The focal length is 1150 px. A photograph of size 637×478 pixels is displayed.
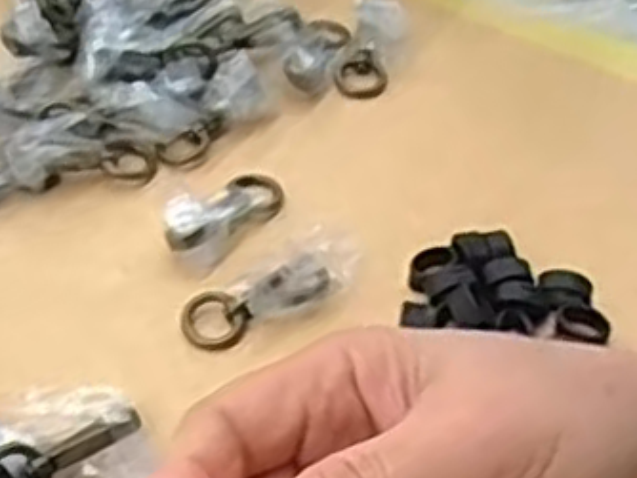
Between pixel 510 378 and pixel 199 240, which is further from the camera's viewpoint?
pixel 199 240

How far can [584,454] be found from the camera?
10.30 inches

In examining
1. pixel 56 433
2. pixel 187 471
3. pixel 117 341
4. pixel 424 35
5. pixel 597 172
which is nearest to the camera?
pixel 187 471

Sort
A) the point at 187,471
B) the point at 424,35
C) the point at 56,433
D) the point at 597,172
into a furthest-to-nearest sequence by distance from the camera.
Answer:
the point at 424,35
the point at 597,172
the point at 56,433
the point at 187,471

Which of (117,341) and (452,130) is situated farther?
(452,130)

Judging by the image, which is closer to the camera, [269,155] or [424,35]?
[269,155]

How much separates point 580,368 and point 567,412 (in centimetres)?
1.7

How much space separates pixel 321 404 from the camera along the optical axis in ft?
0.909

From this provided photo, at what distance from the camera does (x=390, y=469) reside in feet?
0.815

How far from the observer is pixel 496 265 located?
0.438 m

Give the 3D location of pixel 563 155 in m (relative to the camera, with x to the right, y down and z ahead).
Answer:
(0.106, -0.036, 0.501)

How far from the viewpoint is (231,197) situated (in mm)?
465

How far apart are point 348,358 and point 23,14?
0.949ft

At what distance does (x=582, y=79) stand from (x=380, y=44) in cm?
9.5

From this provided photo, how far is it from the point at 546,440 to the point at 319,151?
25.9cm

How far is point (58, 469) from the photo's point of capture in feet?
1.225

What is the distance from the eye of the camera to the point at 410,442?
25.2 cm

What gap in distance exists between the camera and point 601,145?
0.502 meters

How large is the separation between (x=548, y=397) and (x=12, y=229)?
266 millimetres

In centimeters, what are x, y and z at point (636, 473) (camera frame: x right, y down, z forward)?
(7.6, 5.6, 27.1)

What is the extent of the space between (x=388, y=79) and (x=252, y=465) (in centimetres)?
29.1

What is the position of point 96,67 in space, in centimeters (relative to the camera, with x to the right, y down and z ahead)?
(-9.5, -7.3, 49.6)

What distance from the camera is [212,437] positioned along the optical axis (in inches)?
10.31
